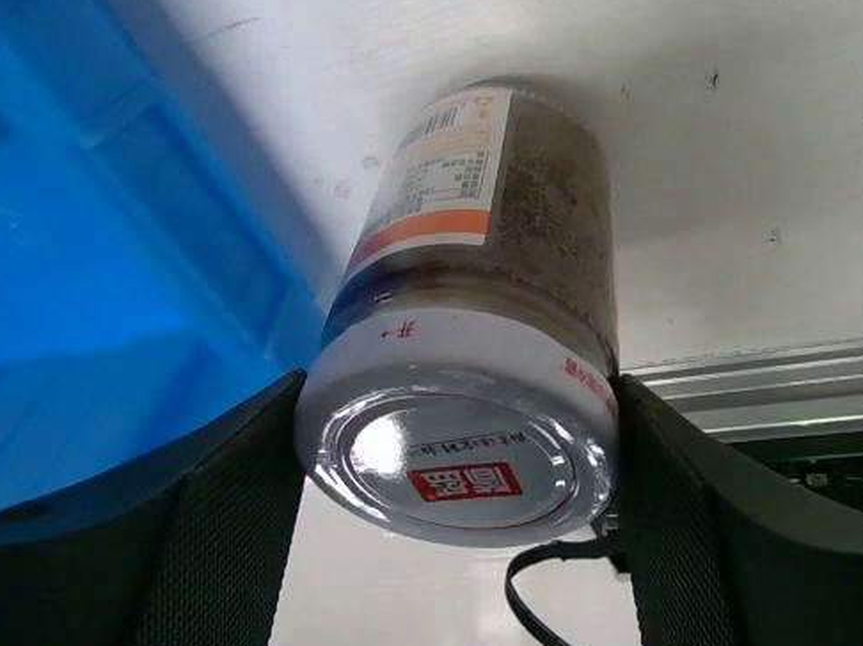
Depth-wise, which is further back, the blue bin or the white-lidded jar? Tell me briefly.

the blue bin

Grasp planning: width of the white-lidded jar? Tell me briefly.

Looks like 5.6cm.

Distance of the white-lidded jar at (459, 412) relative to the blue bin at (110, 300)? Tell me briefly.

Roughly 21.3cm.

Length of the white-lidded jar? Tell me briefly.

Around 10.9cm, longest side.

